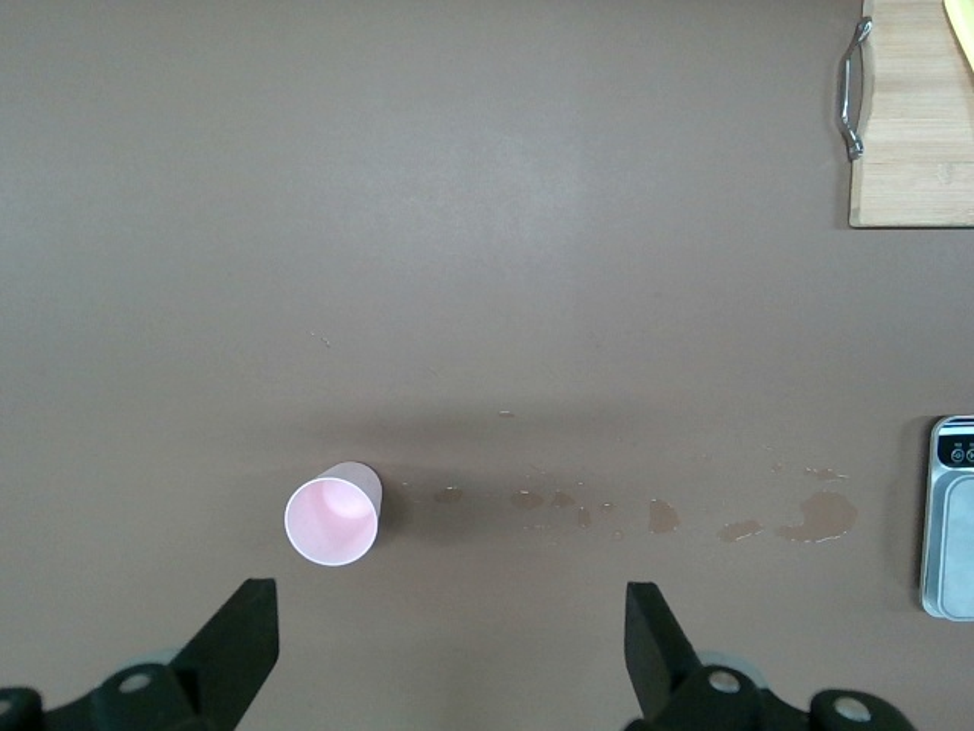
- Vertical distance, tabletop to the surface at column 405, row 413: 0.0 cm
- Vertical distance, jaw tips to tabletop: 39.6 cm
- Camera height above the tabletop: 55.0 cm
